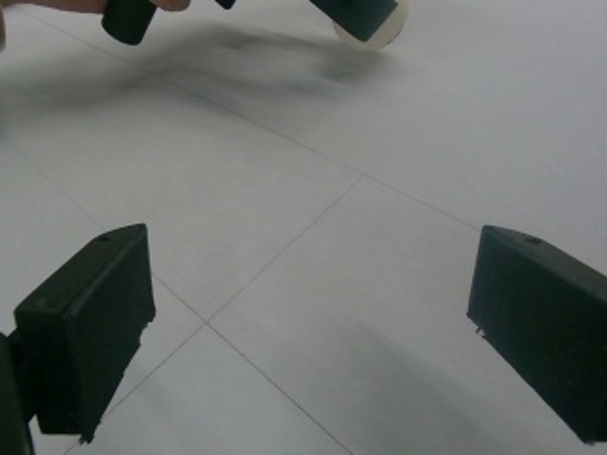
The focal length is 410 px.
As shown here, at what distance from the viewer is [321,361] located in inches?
5.09

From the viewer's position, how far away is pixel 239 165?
192 mm

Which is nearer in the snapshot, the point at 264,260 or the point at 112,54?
the point at 264,260

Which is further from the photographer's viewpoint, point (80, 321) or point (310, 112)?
point (310, 112)

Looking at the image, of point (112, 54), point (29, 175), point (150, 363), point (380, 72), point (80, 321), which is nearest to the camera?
point (80, 321)

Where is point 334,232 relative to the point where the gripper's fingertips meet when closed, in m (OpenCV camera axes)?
(0.012, -0.005, 0.050)

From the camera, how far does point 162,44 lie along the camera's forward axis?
28.0 cm

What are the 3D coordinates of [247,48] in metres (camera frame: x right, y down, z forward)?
(-0.037, -0.117, 0.267)

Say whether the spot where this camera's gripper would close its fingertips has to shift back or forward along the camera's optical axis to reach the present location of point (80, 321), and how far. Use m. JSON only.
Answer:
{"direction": "back", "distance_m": 0.049}

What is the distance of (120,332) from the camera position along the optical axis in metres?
0.079

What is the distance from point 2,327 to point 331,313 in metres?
0.118

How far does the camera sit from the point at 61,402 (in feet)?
0.213

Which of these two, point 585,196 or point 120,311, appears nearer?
point 120,311

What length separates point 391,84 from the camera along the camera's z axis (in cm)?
22.8

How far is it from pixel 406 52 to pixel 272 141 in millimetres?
109

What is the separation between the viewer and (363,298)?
14.3 centimetres

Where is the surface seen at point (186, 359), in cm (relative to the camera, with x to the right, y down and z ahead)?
(-3.8, 4.3, 13.1)

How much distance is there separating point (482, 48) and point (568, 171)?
0.106m

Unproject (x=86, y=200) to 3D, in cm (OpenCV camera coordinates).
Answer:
(-10.0, -1.3, 18.2)

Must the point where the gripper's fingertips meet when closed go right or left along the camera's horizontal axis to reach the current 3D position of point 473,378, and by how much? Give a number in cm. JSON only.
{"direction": "right", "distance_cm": 4.9}

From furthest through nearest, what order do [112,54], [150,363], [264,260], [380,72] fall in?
[112,54] > [380,72] > [264,260] > [150,363]

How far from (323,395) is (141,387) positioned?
0.186 feet

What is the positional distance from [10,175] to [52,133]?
0.035 m

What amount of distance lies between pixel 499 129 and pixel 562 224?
58mm

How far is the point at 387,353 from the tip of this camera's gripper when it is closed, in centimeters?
4.5

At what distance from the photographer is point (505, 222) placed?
0.161 meters

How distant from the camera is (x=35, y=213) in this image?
0.178 m
